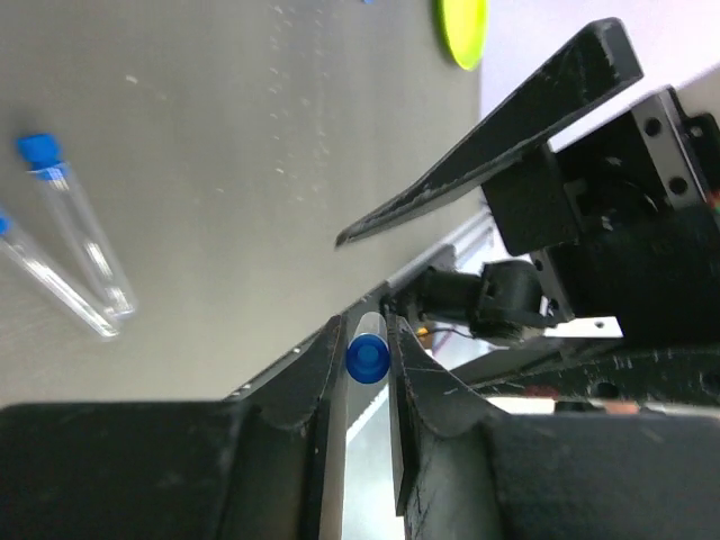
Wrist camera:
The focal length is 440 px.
To blur out the blue-capped test tube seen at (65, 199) for privacy, which half of the image can stay sharp, right or left?
A) right
B) left
A
Turned upside down by a half turn, would the image show the blue-capped test tube in its left half?
A) yes
B) no
B
